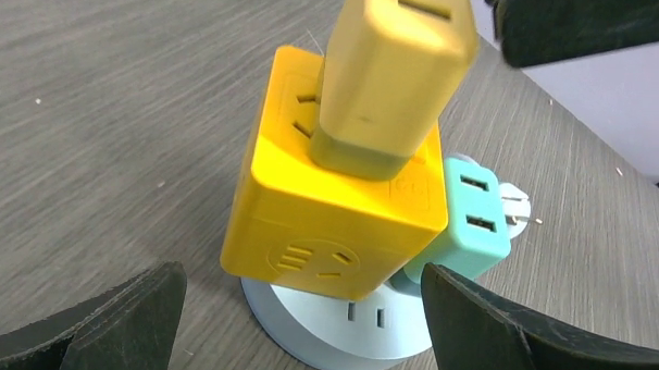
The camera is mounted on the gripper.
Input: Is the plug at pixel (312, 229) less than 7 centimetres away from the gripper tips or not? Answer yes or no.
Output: yes
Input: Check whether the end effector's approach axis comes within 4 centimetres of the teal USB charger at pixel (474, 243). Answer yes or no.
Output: no
